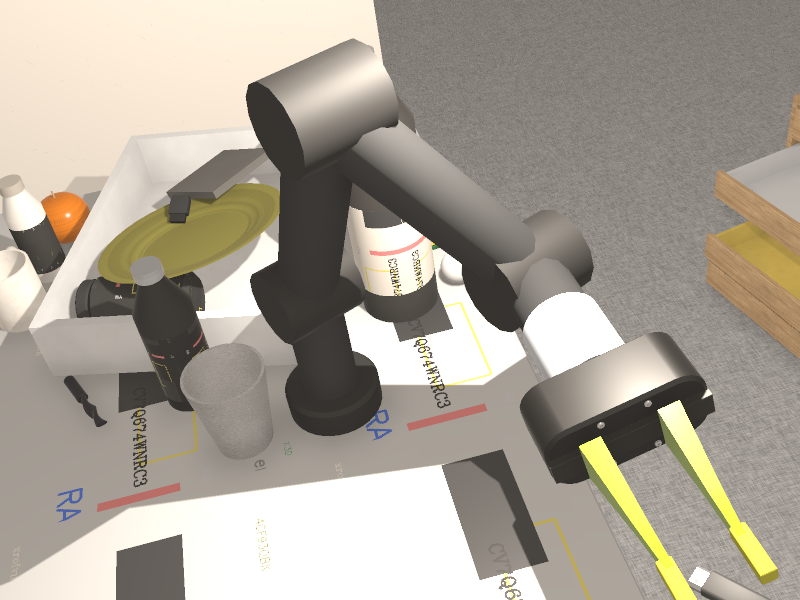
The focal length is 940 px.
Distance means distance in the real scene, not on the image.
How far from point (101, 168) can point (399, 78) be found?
5.761 ft

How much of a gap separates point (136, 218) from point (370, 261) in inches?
17.31

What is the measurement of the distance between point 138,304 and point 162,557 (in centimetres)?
24.3

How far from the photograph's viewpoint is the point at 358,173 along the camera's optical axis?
0.67 meters

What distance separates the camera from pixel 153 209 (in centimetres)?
130.2

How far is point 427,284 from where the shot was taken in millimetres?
1047

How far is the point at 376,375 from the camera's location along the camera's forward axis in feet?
3.13

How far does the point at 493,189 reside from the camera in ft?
8.74

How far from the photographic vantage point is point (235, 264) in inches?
46.45

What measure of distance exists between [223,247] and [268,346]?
0.466ft

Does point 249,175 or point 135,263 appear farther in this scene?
point 249,175

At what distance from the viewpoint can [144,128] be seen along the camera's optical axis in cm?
163.1

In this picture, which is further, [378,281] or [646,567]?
[646,567]

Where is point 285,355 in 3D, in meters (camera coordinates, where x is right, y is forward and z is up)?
(-0.125, 1.023, -0.061)

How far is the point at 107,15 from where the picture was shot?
149.8 centimetres

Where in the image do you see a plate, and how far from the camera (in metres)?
[195, 236], 1.131 metres

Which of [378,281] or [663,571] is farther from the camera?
[378,281]

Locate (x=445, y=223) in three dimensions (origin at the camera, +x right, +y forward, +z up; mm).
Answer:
(34, 702, 57)
